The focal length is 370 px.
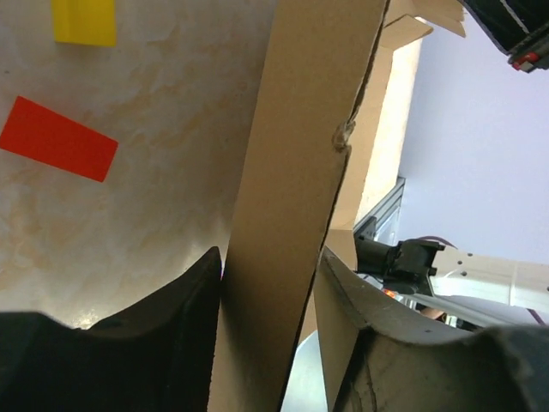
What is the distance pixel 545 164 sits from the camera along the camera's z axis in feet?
2.376

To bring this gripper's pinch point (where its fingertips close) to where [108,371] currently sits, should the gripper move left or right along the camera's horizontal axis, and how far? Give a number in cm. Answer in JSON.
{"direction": "left", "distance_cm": 1.6}

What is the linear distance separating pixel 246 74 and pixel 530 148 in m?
0.679

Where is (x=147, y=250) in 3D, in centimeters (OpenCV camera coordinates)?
(-9.0, 3.1, 26.1)

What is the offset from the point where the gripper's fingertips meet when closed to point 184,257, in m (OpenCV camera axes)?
(-0.070, 0.021, 0.146)

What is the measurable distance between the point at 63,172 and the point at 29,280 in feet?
0.199

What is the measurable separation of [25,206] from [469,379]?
20.8 centimetres

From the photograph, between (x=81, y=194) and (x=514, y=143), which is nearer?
(x=81, y=194)

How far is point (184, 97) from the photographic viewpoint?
25.2 centimetres

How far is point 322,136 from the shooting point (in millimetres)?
92

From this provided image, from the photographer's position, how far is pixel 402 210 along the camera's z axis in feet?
3.065

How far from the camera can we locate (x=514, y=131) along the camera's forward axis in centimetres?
73.3

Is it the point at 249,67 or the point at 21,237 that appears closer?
the point at 21,237

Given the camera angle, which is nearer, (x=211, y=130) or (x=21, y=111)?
(x=21, y=111)

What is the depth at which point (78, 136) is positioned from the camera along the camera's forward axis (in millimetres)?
181

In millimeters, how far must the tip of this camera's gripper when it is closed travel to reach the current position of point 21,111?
123

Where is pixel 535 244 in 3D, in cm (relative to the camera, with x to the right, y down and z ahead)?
(55.5, 8.1, 78.8)

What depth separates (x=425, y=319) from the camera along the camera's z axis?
0.074 m

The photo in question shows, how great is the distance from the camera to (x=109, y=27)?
0.184 m

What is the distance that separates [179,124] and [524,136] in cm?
73.3

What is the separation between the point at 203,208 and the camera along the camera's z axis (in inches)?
11.82

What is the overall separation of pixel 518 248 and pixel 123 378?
94.9 cm

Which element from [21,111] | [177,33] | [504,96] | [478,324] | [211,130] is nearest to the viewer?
[21,111]

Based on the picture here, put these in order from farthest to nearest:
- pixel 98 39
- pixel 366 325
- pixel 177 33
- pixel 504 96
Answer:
pixel 504 96
pixel 177 33
pixel 98 39
pixel 366 325

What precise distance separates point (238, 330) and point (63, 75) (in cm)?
15.4

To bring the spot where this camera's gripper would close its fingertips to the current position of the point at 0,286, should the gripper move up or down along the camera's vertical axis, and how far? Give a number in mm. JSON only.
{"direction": "down", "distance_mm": 21}

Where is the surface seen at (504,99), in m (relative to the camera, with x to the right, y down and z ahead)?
(0.448, -0.208, 0.721)
